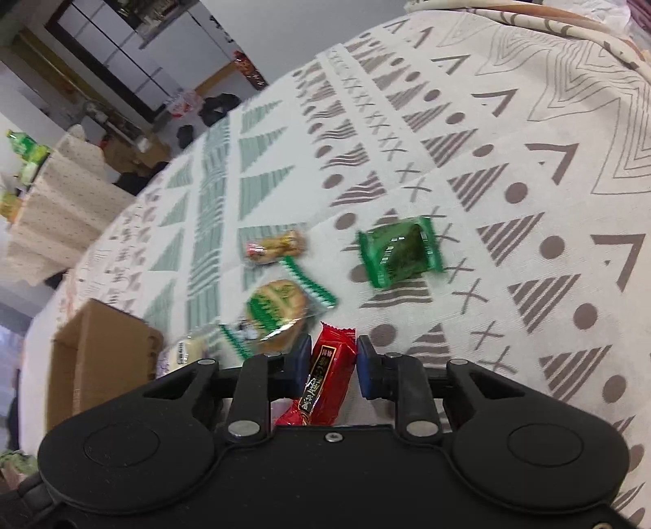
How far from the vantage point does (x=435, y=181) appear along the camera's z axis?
211mm

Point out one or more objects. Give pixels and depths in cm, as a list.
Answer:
- green foil packet [401,250]: 17.3 cm
- green-edged wrapper [276,309]: 20.8 cm
- red snack packet [325,383]: 12.2 cm

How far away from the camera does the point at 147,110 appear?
8.219 ft

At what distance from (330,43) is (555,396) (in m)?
1.499

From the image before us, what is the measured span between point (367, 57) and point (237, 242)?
0.290m

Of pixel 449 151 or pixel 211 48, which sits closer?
pixel 449 151

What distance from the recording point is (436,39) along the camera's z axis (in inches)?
10.84

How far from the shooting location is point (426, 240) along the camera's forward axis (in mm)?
173

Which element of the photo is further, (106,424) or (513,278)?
(513,278)

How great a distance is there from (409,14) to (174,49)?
241.2 cm

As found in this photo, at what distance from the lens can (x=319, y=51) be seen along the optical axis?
1.153 m

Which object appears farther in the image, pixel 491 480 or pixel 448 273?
pixel 448 273

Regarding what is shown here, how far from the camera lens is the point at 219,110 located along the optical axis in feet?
5.243

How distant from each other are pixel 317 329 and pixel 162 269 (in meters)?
0.263

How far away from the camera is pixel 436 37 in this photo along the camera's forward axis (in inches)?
10.90

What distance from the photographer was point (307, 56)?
116.8 cm

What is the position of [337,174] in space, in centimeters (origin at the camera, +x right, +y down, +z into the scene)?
(0.3, -8.2, 26.1)

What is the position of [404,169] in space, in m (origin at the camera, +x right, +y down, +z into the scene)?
(0.057, -0.078, 0.230)
